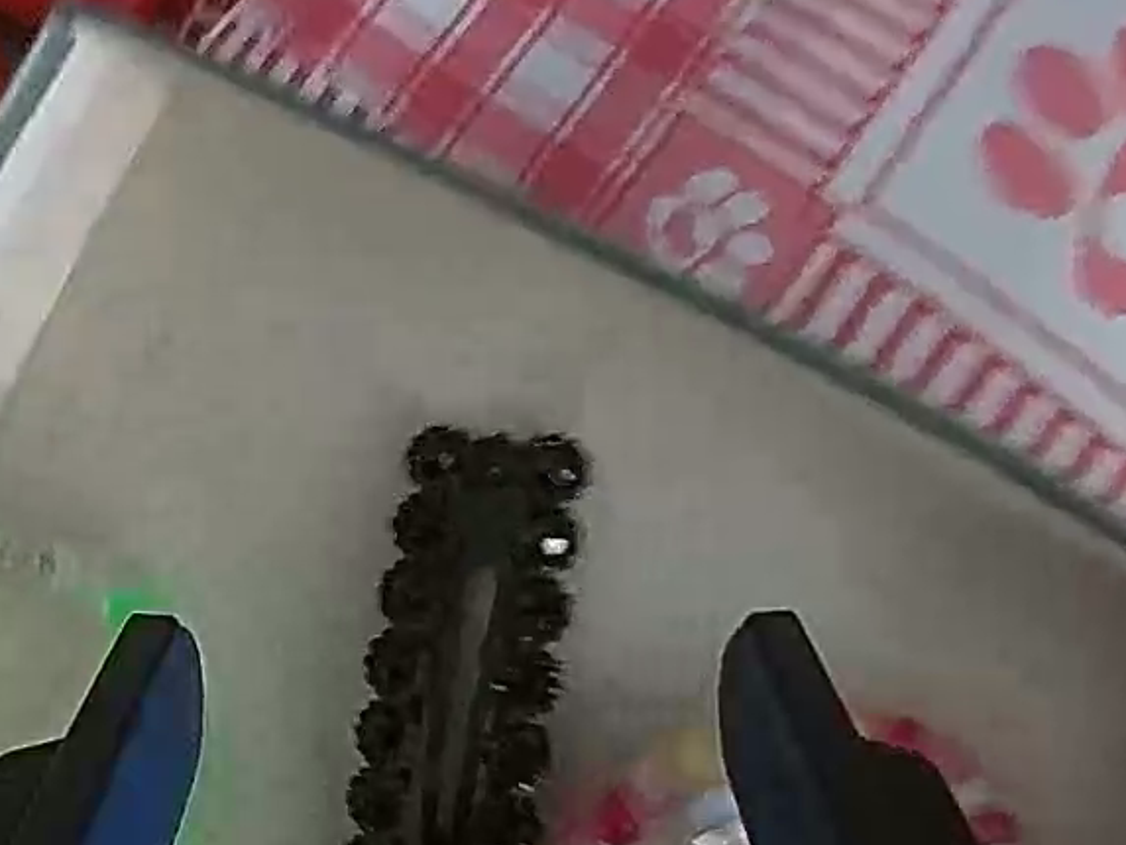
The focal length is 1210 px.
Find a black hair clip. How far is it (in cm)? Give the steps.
Pixel: (460, 663)
Opposite edges: (368, 687), (552, 712)
Size in the image = √((552 - 368)² + (712 - 687)²) = 186 px
Real size ≈ 2.7 cm
Depth = focal length · real size / size in the image = 1210 · 2.7 / 186 = 17.6 cm
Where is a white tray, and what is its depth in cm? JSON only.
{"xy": [175, 325], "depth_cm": 19.9}
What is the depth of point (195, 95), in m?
0.200
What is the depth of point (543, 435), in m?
0.175
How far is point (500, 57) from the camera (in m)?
0.198
